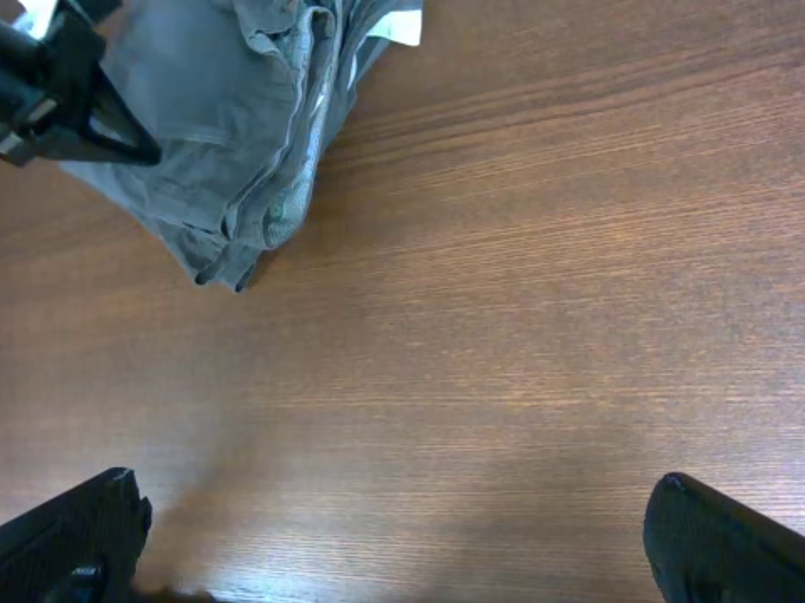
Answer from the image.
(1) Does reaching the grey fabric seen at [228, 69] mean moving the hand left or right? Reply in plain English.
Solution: Relative to the gripper, the grey fabric seen at [228, 69] is on the left.
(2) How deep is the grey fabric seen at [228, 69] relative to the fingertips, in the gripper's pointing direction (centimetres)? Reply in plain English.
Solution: In the pointing direction, the distance still to close between the jaws and the grey fabric seen at [228, 69] is 41.4 cm.
